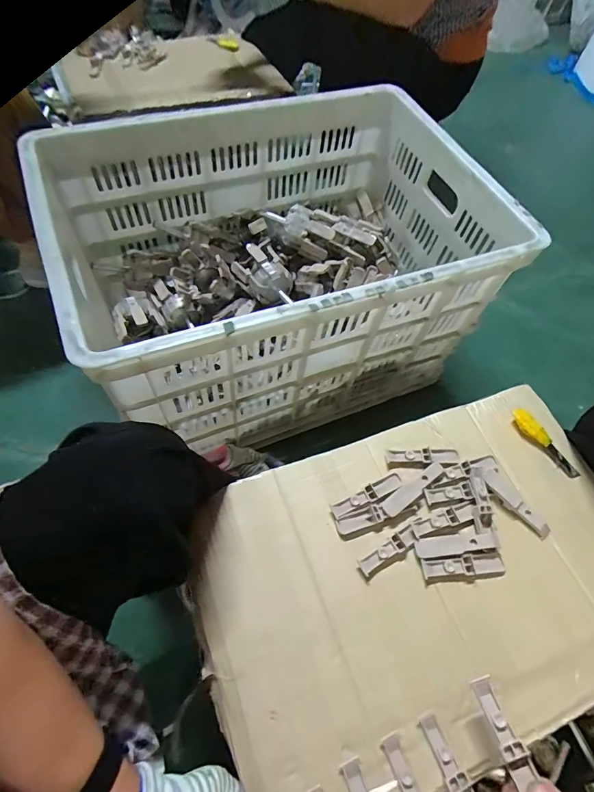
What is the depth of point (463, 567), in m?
0.451
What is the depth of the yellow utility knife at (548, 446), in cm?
54.5
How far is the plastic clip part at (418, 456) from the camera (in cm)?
51.9
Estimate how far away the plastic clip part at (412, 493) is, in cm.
49.1
